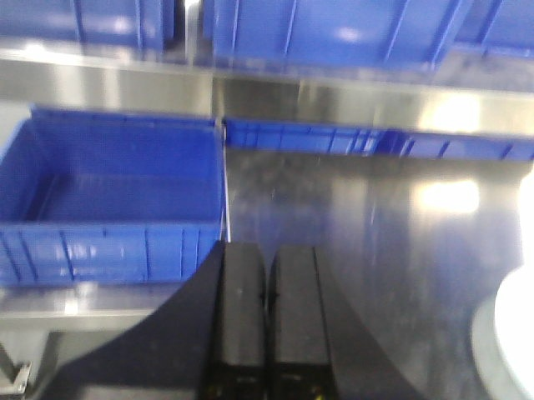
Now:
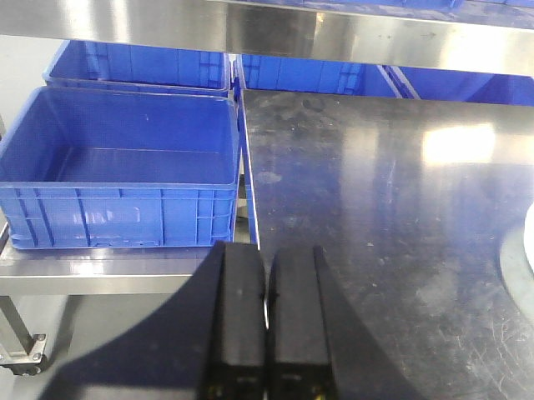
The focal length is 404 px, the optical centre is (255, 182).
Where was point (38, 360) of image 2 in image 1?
[22, 389]
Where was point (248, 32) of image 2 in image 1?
[233, 96]
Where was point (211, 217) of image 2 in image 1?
[196, 252]
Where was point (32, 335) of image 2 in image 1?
[15, 363]
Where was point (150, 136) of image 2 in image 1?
[136, 163]
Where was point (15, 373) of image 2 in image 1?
out of view
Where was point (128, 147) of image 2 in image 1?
[114, 174]
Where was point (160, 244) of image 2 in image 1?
[145, 279]
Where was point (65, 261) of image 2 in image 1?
[49, 297]
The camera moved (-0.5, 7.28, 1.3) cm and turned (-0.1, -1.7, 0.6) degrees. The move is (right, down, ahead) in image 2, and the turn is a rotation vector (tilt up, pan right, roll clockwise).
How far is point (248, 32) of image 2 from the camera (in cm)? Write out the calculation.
Match in image 1: (233, 96)
Lens distortion: small
With the camera's turn undone = (233, 96) rotated by (0.1, 1.7, -0.6) degrees = (244, 96)
Shift in y = 96 − 32 = 64 px
Pixels from centre = 96 − 182 = -86 px
Depth = (focal length × move down − pixels from centre × move ahead) ÷ shift = (404 × 7.28 − (-86) × 1.3) ÷ 64 = (2941.12 − (-111.8)) ÷ 64 = 3052.92 ÷ 64 = 47.7 cm
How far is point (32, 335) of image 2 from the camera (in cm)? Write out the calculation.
Match in image 1: (15, 363)
Lens distortion: small
With the camera's turn undone = (15, 363) rotated by (0.1, 1.7, -0.6) degrees = (33, 362)
Shift in y = 362 − 335 = 27 px
Pixels from centre = 362 − 182 = 180 px
Depth = (focal length × move down − pixels from centre × move ahead) ÷ shift = (404 × 7.28 − 180 × 1.3) ÷ 27 = (2941.12 − 234) ÷ 27 = 2707.12 ÷ 27 = 100.3 cm
